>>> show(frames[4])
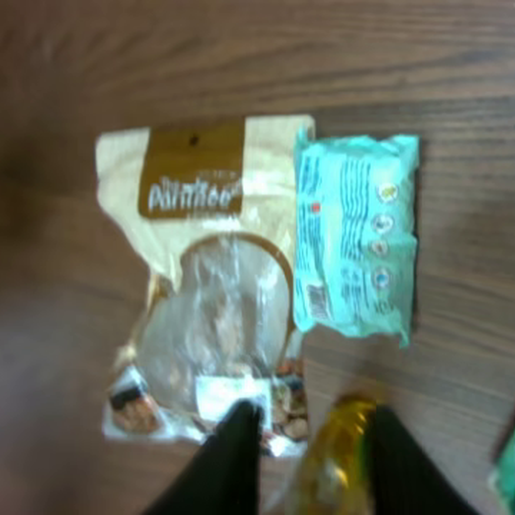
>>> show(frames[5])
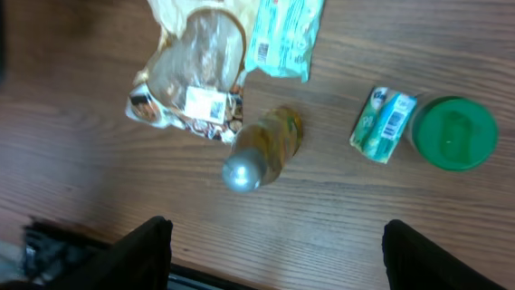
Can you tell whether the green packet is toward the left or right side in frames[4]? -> right
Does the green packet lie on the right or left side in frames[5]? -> right
